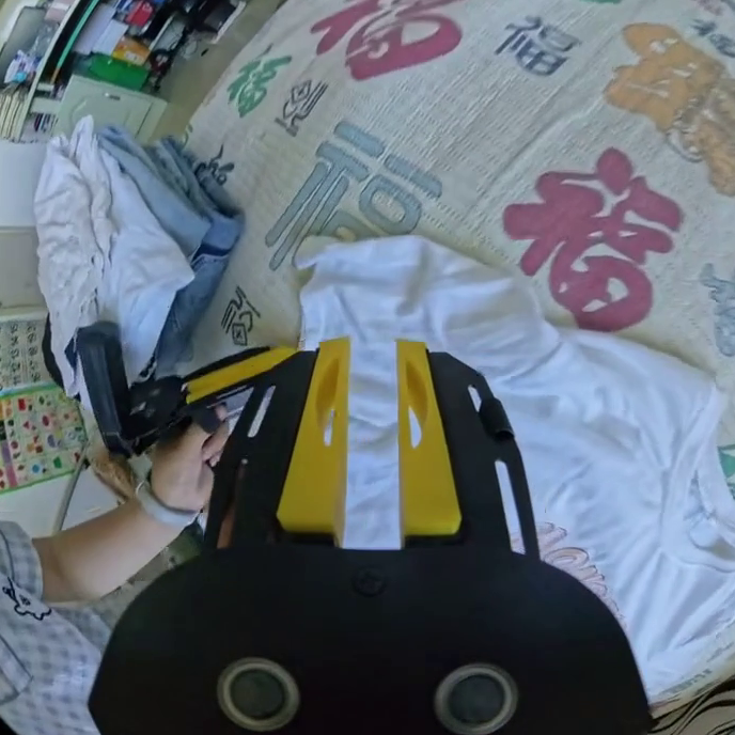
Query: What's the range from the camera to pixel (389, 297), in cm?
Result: 20.8
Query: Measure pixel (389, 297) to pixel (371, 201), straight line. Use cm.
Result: 7.5
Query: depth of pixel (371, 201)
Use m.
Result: 0.203
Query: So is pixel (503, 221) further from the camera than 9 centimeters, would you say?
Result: yes
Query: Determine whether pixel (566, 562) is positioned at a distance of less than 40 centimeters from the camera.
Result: yes
